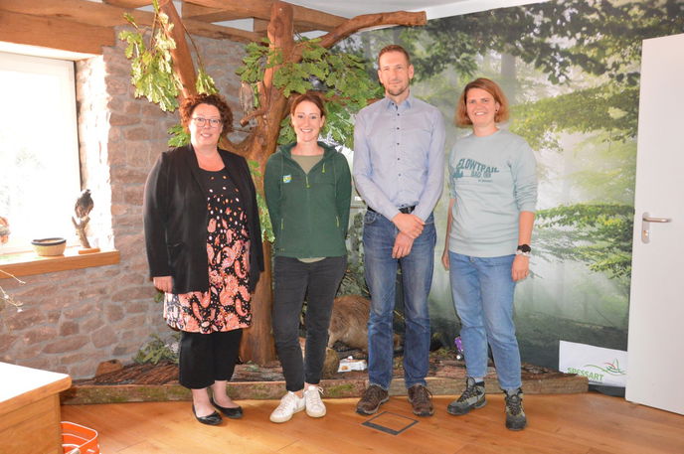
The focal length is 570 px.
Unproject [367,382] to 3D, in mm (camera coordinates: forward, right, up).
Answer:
(3408, 151, -929)

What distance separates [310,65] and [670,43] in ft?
6.54

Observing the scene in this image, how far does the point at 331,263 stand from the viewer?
9.47ft

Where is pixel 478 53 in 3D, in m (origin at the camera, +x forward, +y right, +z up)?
(4.08, 0.97, 1.24)

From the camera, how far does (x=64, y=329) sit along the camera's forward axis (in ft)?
11.8

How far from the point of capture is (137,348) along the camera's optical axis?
403cm

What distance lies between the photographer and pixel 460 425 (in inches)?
117

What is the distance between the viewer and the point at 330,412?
3.17 metres

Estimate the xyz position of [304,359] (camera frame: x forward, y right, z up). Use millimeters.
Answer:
(3117, -203, -720)

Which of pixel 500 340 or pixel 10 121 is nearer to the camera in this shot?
pixel 500 340

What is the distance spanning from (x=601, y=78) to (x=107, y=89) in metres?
3.14

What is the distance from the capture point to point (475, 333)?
304 cm

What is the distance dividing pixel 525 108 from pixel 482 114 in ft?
3.98

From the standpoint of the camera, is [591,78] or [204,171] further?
[591,78]

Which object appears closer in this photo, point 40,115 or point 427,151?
point 427,151

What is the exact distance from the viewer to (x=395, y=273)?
3004 millimetres

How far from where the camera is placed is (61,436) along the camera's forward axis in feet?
4.85

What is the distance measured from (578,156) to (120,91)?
3019 millimetres

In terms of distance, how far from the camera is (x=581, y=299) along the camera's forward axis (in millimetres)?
3742

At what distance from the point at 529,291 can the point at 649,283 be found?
88 centimetres

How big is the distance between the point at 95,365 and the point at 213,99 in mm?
2079
